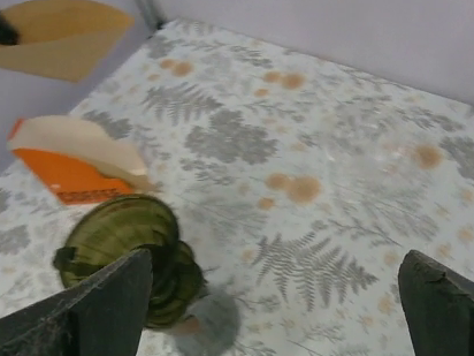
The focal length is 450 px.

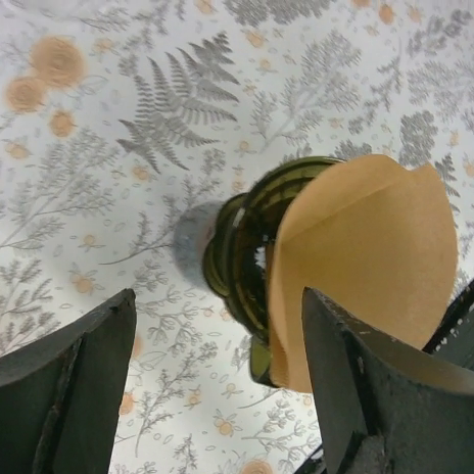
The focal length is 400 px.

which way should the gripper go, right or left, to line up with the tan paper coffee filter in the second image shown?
right
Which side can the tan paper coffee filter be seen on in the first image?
left
